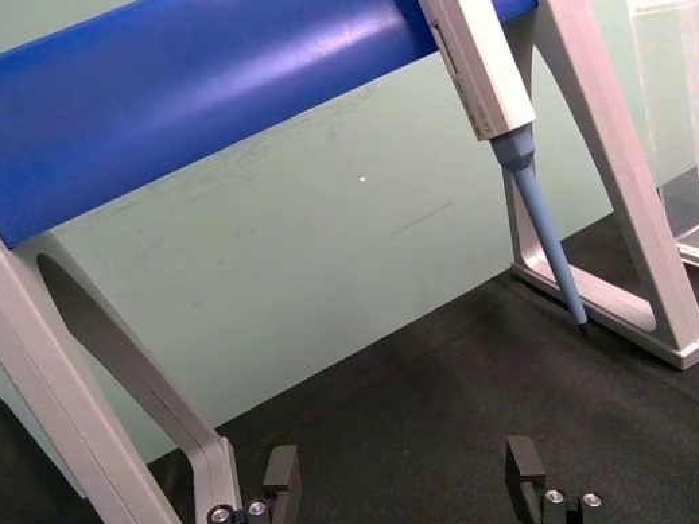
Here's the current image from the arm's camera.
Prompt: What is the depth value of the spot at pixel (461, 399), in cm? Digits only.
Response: 33.7

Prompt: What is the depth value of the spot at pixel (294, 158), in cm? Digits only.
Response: 67.2

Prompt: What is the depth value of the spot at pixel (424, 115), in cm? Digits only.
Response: 70.4

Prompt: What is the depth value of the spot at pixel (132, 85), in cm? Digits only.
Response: 22.4

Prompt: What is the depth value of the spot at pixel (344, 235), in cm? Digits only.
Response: 72.2

